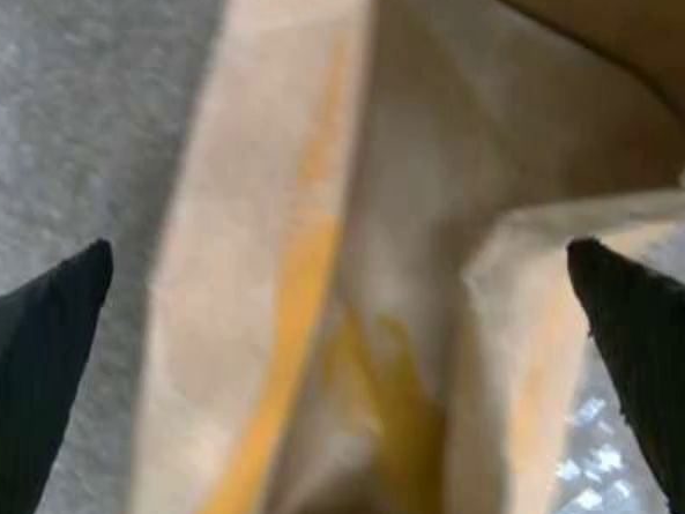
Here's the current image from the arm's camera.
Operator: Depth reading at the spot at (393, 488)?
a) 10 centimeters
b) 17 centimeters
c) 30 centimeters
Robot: b) 17 centimeters
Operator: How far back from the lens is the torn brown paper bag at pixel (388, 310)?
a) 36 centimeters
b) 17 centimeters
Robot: b) 17 centimeters
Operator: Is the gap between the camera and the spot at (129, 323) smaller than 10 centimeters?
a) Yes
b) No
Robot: b) No
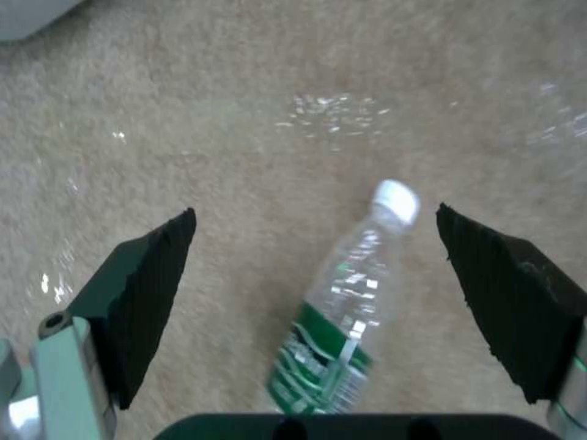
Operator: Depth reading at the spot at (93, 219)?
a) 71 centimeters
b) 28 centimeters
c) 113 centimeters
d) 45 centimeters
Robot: b) 28 centimeters
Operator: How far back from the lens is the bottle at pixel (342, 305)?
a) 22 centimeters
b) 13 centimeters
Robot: a) 22 centimeters
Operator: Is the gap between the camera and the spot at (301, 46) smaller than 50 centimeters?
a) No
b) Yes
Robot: b) Yes
